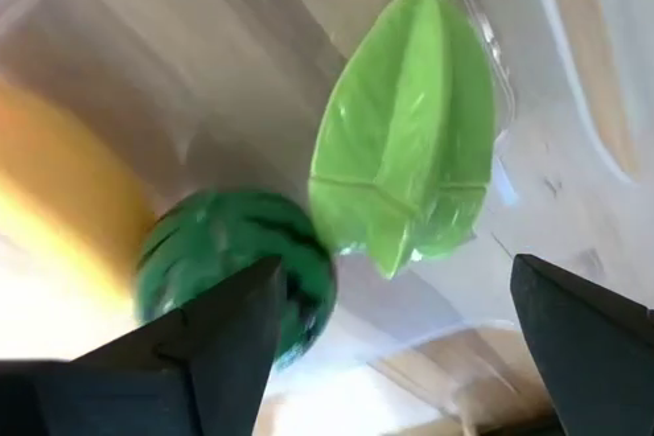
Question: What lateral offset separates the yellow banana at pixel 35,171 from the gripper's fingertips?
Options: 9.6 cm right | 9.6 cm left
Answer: 9.6 cm left

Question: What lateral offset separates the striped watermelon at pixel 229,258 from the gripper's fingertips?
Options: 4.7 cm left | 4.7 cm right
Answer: 4.7 cm left

